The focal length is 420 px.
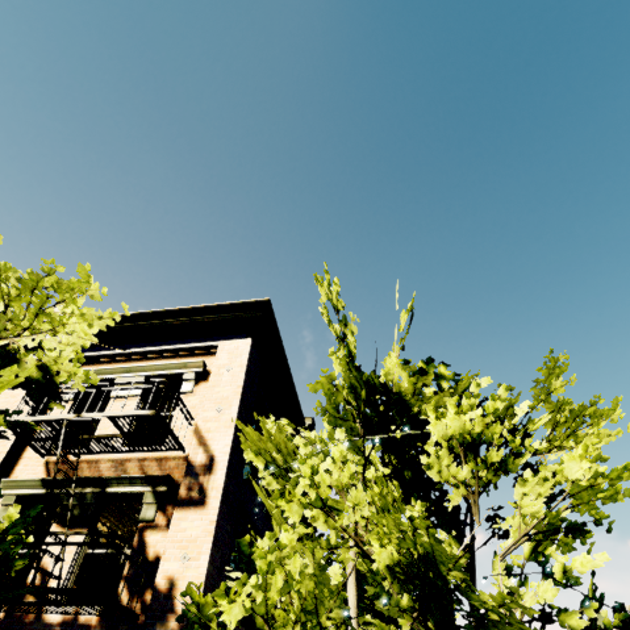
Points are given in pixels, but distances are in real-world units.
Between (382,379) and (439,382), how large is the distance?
91cm

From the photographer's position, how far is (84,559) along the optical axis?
7.04 m

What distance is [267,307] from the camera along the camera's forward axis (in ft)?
35.4

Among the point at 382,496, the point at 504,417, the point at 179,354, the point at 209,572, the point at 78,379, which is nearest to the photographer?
the point at 382,496

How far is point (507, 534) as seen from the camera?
5.45 meters

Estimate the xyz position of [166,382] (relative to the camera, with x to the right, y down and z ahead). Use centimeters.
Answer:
(-295, 137, 809)

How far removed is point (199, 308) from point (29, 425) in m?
4.95

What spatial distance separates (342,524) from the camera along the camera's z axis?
15.8ft

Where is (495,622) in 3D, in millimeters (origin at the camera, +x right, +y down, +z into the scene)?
(1853, 3192, 4191)

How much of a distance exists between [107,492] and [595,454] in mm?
7887

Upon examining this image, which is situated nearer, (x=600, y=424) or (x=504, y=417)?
(x=504, y=417)

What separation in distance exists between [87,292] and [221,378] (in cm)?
468

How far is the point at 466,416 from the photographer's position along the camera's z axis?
4931 millimetres

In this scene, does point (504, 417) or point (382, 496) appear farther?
point (504, 417)

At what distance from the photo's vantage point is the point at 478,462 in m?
4.91

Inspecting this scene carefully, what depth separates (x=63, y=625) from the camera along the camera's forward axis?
6.17m

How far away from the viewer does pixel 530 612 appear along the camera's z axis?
12.5 feet

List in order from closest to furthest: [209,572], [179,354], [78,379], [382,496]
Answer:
[382,496]
[78,379]
[209,572]
[179,354]

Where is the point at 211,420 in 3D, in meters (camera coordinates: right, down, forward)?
(-2.19, 2.25, 8.57)

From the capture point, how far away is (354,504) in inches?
194

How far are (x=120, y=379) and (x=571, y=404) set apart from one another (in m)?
9.33

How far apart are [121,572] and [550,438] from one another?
735 cm

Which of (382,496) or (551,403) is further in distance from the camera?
(551,403)
